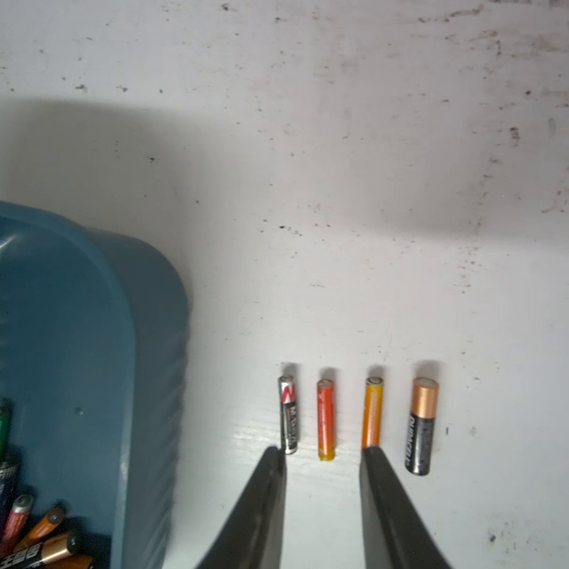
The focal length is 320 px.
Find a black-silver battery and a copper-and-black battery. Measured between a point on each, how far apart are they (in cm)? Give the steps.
Black-silver battery: pixel (287, 382), depth ≈ 18.2 cm
Copper-and-black battery: pixel (420, 433), depth ≈ 17.3 cm
Difference across the image ≈ 7.6 cm
Depth difference = 18.2 − 17.3 = 0.9 cm
Straight-line distance = √(difference across the image² + depth difference²) = √(7.6² + 0.9²) = 7.7 cm
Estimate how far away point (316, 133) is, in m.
0.174
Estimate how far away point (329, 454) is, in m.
0.184
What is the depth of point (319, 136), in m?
0.174
